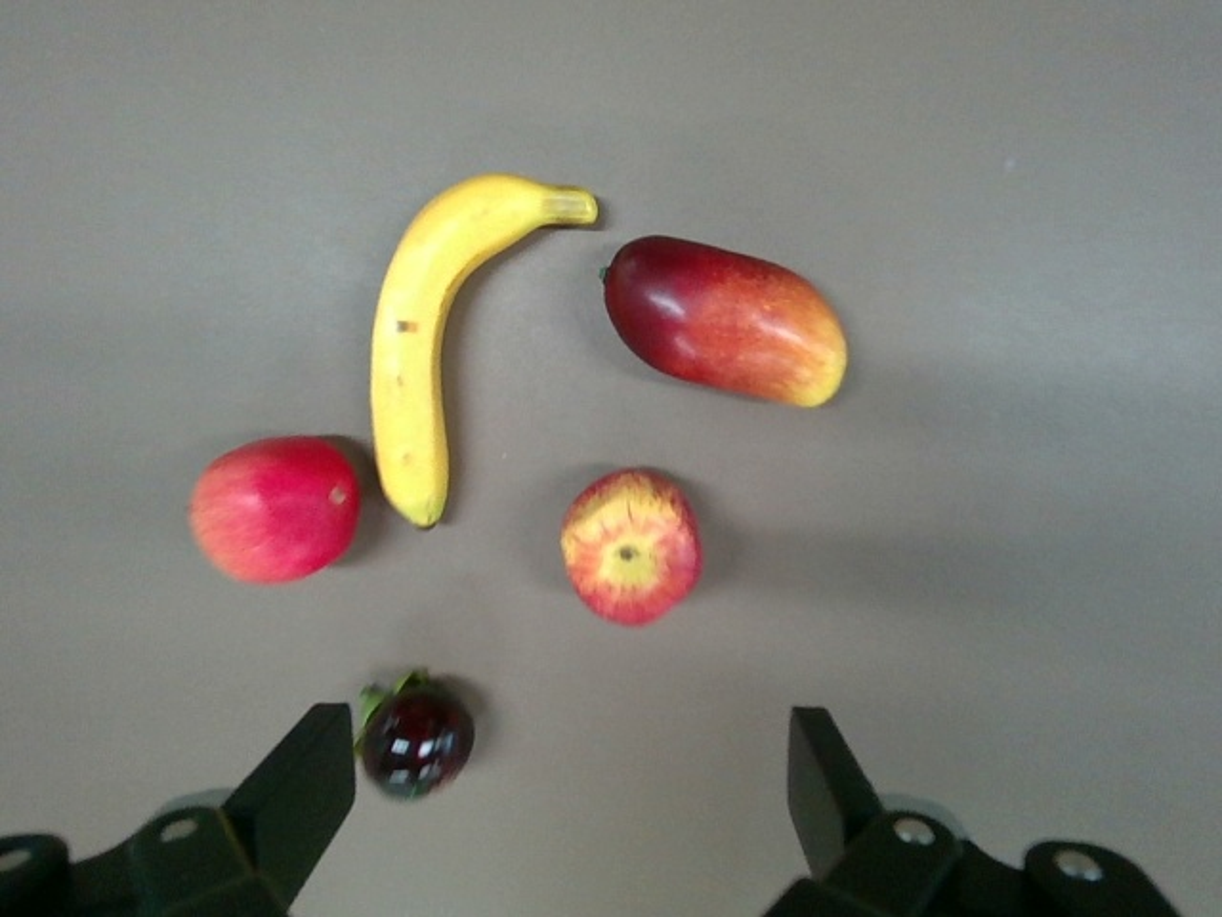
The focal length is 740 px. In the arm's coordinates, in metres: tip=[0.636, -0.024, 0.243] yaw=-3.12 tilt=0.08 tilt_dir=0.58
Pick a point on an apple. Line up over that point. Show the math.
Apple: at (631, 535)
Spot straight below the gripper: (622, 549)
Error right in the picture ≈ 0.003 m
Error up in the picture ≈ 0.007 m
Picture right, in the arm's axes = (cos(yaw), sin(yaw)) = (cos(-3.12), sin(-3.12)) = (-1.000, -0.022)
Picture up, in the arm's axes = (-sin(yaw), cos(yaw)) = (0.022, -1.000)
Move = error right * picture right + error up * picture up = 0.003 * (-1.000, -0.022) + 0.007 * (0.022, -1.000) = (-0.003, -0.007) m
New position = tip + move = (0.636, -0.024) + (-0.003, -0.007) = (0.633, -0.031) m
Distance to move = sqrt((-0.003)^2 + (-0.007)^2) = 0.008 m
Lined up to begin with (within 0.02 m)? 0.008 < 0.02, so yes
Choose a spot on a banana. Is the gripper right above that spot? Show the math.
Banana: at (478, 218)
Spot straight below the gripper: (622, 549)
Error right in the picture ≈ -0.068 m
Error up in the picture ≈ 0.155 m
Picture right, in the arm's axes = (cos(yaw), sin(yaw)) = (cos(-3.12), sin(-3.12)) = (-1.000, -0.022)
Picture up, in the arm's axes = (-sin(yaw), cos(yaw)) = (0.022, -1.000)
Move = error right * picture right + error up * picture up = -0.068 * (-1.000, -0.022) + 0.155 * (0.022, -1.000) = (0.071, -0.154) m
New position = tip + move = (0.636, -0.024) + (0.071, -0.154) = (0.707, -0.178) m
Distance to move = sqrt(0.071^2 + (-0.154)^2) = 0.170 m
Lined up (within 0.02 m)? 0.170 >= 0.02, so no
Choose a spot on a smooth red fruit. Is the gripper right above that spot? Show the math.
Smooth red fruit: at (715, 316)
Spot straight below the gripper: (622, 549)
Error right in the picture ≈ 0.042 m
Error up in the picture ≈ 0.105 m
Picture right, in the arm's axes = (cos(yaw), sin(yaw)) = (cos(-3.12), sin(-3.12)) = (-1.000, -0.022)
Picture up, in the arm's axes = (-sin(yaw), cos(yaw)) = (0.022, -1.000)
Move = error right * picture right + error up * picture up = 0.042 * (-1.000, -0.022) + 0.105 * (0.022, -1.000) = (-0.040, -0.106) m
New position = tip + move = (0.636, -0.024) + (-0.040, -0.106) = (0.596, -0.130) m
Distance to move = sqrt((-0.040)^2 + (-0.106)^2) = 0.113 m
Lined up (within 0.02 m)? 0.113 >= 0.02, so no
